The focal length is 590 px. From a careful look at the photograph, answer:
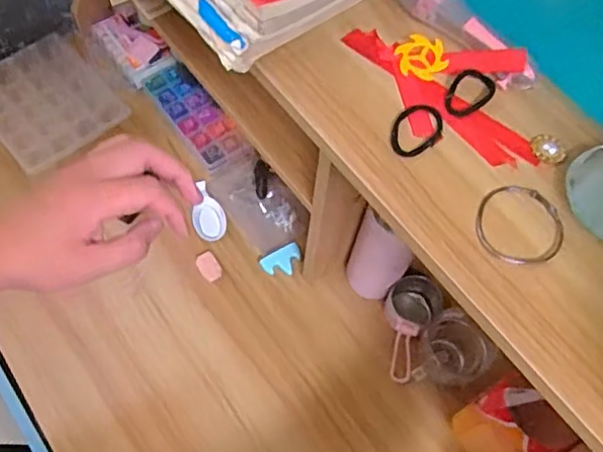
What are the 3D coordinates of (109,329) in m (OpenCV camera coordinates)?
(-0.252, 0.136, 0.756)

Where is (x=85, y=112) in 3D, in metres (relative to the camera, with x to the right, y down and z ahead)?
(-0.326, -0.171, 0.876)

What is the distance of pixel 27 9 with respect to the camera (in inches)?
34.12

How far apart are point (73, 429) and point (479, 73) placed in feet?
2.04

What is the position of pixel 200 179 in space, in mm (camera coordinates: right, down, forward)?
(-142, -65, 819)

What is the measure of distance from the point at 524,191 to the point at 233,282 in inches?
17.58

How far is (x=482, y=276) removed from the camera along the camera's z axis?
379 millimetres

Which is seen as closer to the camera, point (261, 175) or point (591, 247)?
point (591, 247)

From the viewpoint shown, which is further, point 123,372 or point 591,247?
point 123,372

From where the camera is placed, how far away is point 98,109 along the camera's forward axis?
87.6 cm

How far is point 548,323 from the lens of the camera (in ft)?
1.20

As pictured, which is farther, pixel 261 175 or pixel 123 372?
pixel 261 175

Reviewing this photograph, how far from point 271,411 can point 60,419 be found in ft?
0.88

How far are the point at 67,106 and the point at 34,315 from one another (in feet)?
1.06

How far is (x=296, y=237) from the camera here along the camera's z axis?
0.79 m

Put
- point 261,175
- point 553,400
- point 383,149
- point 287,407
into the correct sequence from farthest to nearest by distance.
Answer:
point 261,175
point 287,407
point 383,149
point 553,400

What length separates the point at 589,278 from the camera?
14.74 inches

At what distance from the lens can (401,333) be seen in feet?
2.34

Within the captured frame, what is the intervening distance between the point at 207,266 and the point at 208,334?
8.8 cm

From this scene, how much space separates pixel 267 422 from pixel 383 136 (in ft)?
1.43

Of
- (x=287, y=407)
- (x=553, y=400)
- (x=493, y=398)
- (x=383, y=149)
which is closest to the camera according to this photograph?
(x=553, y=400)

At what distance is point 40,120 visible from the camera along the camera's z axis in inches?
34.87

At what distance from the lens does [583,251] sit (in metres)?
0.38
